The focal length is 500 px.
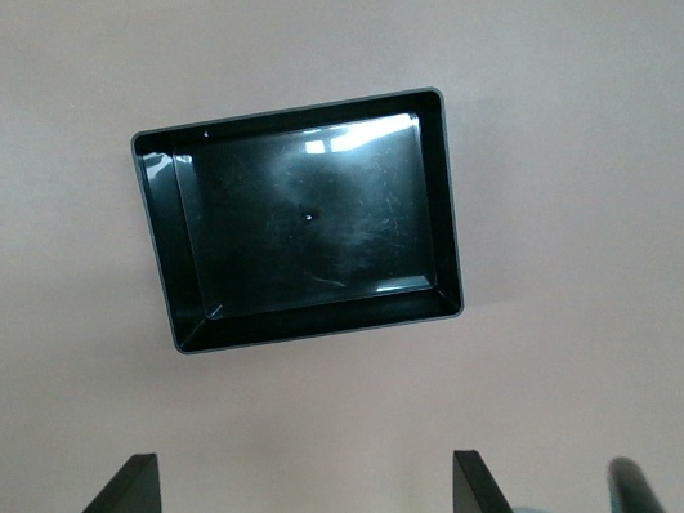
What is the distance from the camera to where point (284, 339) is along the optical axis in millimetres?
540

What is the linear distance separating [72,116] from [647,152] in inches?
27.39

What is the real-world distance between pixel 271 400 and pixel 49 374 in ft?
0.985

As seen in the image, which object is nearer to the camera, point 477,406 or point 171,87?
point 171,87

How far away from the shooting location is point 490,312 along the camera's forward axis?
0.640 metres

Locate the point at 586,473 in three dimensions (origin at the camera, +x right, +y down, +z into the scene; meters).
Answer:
(0.339, 0.301, 0.674)

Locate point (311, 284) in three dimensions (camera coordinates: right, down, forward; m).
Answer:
(-0.039, 0.035, 0.630)

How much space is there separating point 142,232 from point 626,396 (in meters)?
0.669

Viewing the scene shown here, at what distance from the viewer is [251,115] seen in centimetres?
51.2

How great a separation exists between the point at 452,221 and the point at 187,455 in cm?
47.6

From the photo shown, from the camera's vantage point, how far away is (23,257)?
63.1cm

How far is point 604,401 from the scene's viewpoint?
25.87 inches

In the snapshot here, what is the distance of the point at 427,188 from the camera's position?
1.986ft

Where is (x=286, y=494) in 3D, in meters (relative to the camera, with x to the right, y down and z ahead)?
(-0.078, 0.334, 0.683)

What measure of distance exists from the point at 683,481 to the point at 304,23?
783 millimetres

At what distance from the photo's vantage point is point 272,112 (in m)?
0.514

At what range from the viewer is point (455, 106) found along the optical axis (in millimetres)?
600

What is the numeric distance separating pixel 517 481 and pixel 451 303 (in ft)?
1.015

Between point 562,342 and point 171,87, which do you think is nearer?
point 171,87

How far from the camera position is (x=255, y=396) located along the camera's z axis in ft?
2.167
